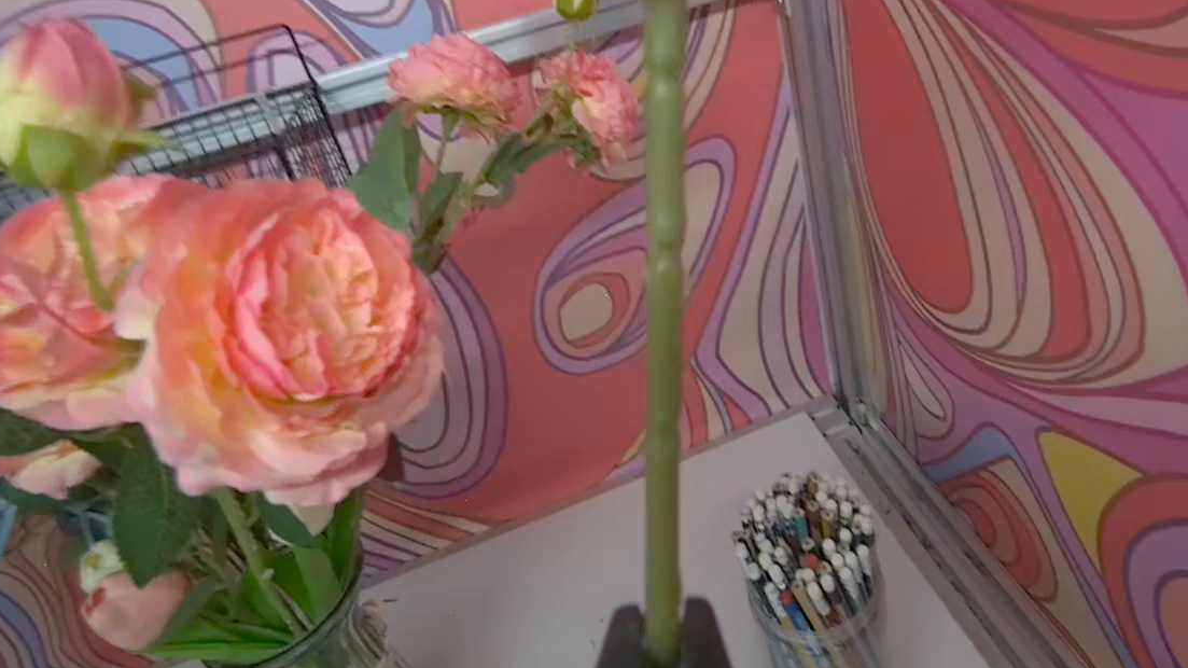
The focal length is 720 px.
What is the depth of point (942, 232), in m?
0.551
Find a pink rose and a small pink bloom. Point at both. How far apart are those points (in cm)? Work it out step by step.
Pink rose: pixel (279, 308), depth ≈ 17.0 cm
Small pink bloom: pixel (451, 75), depth ≈ 41.9 cm
Difference across the image ≈ 10.6 cm
Depth difference = 41.9 − 17.0 = 24.9 cm
Total distance = √(difference across the image² + depth difference²) = √(10.6² + 24.9²) = 27.1 cm
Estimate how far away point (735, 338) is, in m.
0.793
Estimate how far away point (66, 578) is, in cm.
69.1
